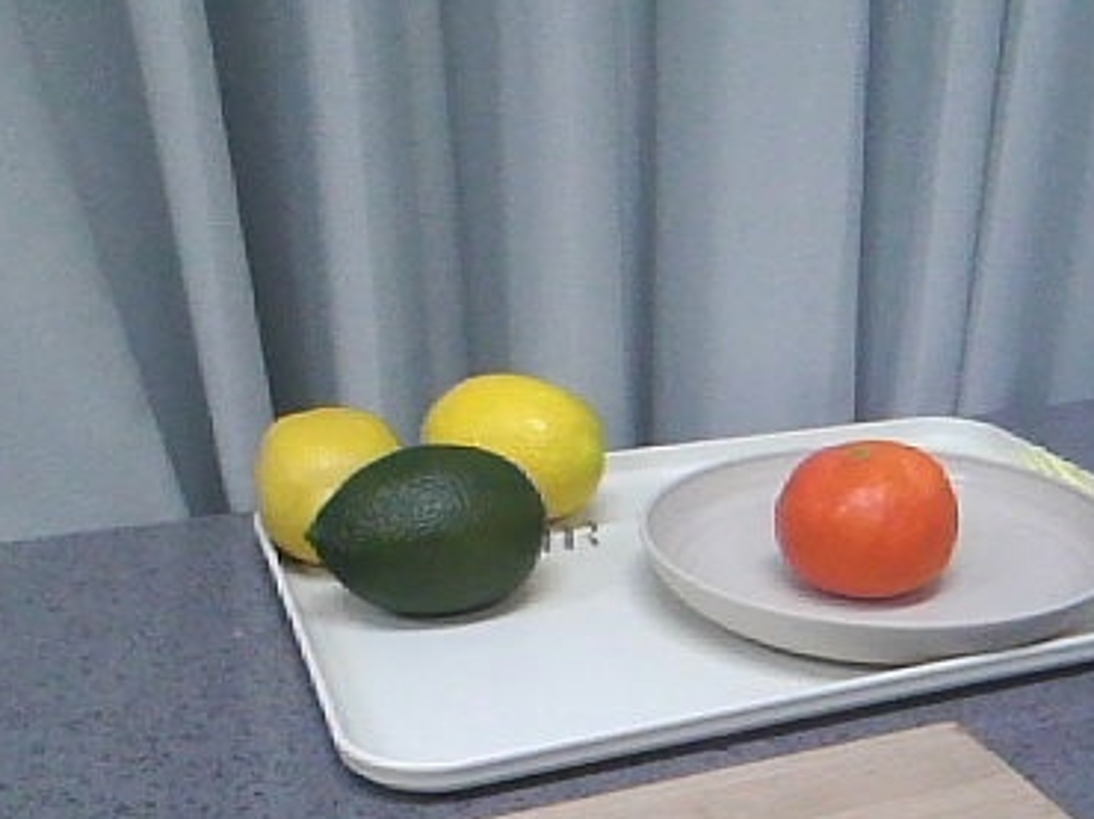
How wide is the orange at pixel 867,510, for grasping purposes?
6.9 centimetres.
